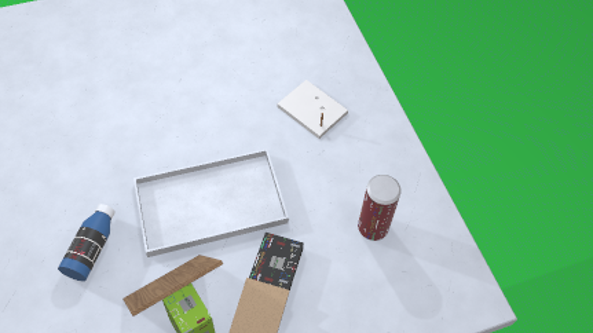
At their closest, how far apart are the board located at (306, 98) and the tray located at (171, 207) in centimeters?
9 cm

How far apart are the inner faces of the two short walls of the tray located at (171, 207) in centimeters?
23 cm

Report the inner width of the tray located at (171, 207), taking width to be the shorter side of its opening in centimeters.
14 cm

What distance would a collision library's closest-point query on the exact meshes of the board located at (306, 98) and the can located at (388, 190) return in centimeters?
17 cm

